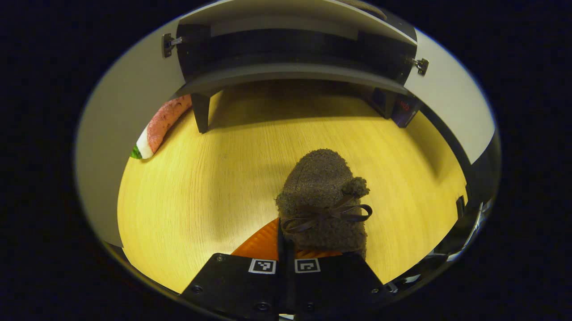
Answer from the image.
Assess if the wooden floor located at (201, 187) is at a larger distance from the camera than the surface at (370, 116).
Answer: no
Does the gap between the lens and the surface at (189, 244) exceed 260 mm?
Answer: no
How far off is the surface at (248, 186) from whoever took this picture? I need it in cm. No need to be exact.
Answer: 20 cm
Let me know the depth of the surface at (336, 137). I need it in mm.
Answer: 265 mm
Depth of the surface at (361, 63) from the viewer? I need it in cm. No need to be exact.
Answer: 27 cm
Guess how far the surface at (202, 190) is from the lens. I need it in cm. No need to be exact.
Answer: 19 cm
